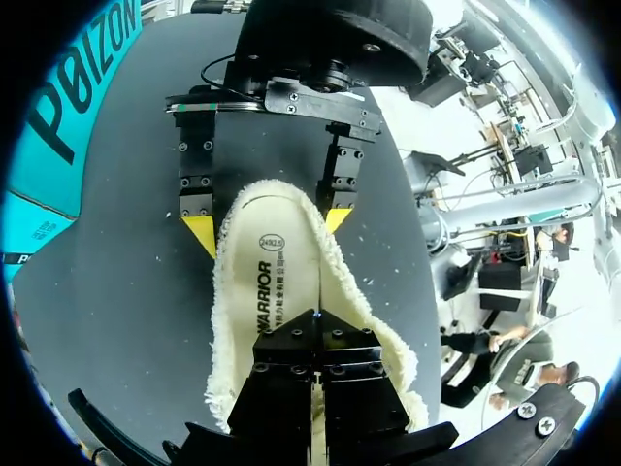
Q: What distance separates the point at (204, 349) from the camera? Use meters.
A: 0.13 m
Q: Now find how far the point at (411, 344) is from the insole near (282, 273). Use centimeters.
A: 20 cm
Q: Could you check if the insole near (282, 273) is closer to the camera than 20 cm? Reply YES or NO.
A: YES
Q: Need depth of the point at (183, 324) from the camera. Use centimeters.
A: 13 cm
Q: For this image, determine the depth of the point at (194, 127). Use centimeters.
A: 8 cm
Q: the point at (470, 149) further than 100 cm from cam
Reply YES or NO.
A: YES
